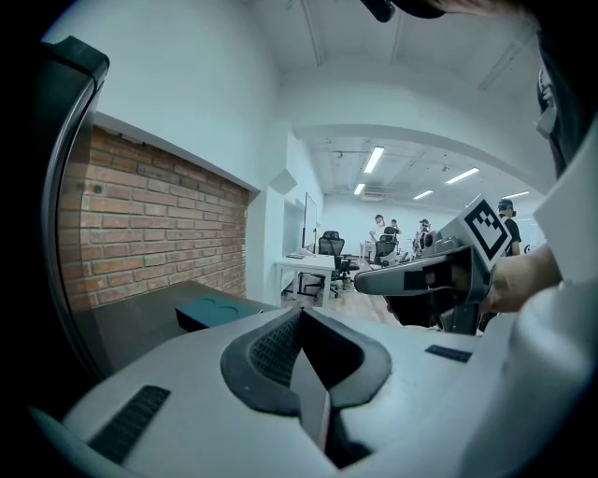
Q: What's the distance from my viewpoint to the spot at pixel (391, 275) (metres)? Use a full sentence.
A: The camera is separated from the spot at pixel (391, 275) by 0.13 m.
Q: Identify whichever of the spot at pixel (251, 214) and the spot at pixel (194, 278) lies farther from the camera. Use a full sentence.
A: Looking at the spot at pixel (251, 214) and the spot at pixel (194, 278), the one further back is the spot at pixel (251, 214).
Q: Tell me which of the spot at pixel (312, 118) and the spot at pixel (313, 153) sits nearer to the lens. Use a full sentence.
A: Weighing the spot at pixel (312, 118) against the spot at pixel (313, 153) for camera distance, the nearer is the spot at pixel (312, 118).
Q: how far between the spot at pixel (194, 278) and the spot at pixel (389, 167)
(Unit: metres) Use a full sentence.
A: The spot at pixel (194, 278) and the spot at pixel (389, 167) sit about 4.69 m from each other.
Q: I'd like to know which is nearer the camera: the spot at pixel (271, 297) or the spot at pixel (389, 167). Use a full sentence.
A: Of the spot at pixel (271, 297) and the spot at pixel (389, 167), the lower depth value goes to the spot at pixel (271, 297).
